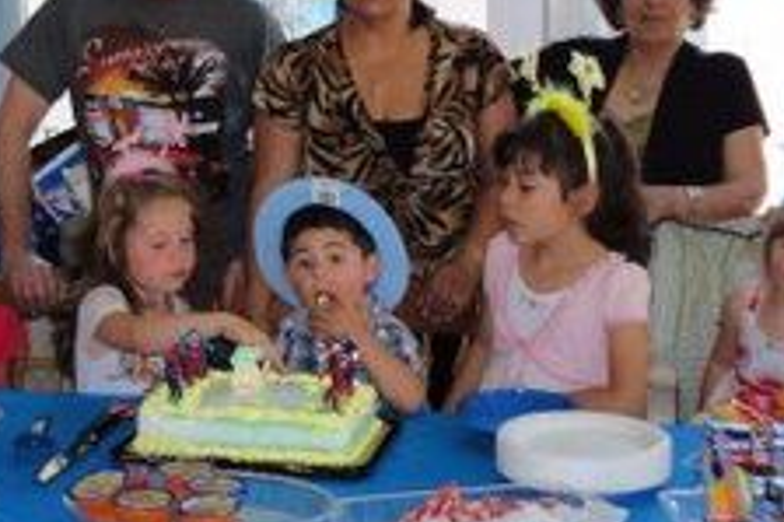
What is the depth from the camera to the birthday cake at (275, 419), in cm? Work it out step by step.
Opposite edges: (137, 407), (388, 427)
Actual size parallel to the image plane ≈ 28.9 cm
Size in pixels = √((388 - 137)² + (427 - 407)²) = 252 px
Focal length ≈ 1560 px
Distance from the camera = focal length × actual size / size in pixels = 1560 × 28.9 / 252 = 178.9 cm
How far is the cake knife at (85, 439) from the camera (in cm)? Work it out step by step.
Opposite edges: (36, 481), (131, 404)
Actual size parallel to the image plane ≈ 14.7 cm
Size in pixels = √((131 - 36)² + (481 - 404)²) = 122 px
Distance from the camera = focal length × actual size / size in pixels = 1560 × 14.7 / 122 = 188.0 cm
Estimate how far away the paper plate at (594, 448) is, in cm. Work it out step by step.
Opposite edges: (494, 445), (672, 462)
Actual size parallel to the image plane ≈ 19.6 cm
Size in pixels = √((672 - 494)² + (462 - 445)²) = 179 px
Distance from the camera = focal length × actual size / size in pixels = 1560 × 19.6 / 179 = 170.8 cm
